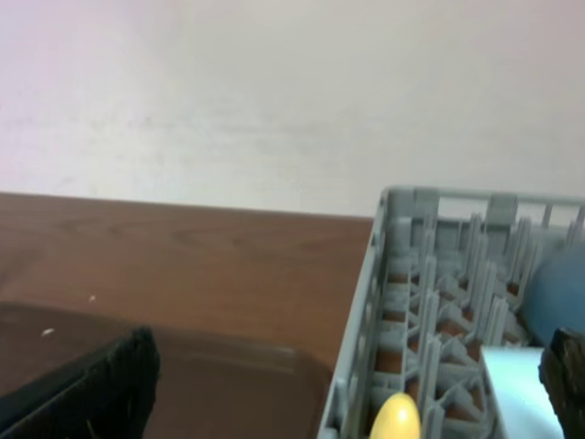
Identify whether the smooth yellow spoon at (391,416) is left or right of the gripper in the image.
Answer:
right
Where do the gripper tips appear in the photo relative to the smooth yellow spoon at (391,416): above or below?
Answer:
above
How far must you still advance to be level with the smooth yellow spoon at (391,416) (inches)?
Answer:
4.5
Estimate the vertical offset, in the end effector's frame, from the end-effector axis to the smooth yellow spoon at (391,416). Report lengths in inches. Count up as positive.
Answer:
-6.3
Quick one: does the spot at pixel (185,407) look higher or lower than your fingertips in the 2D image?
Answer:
lower
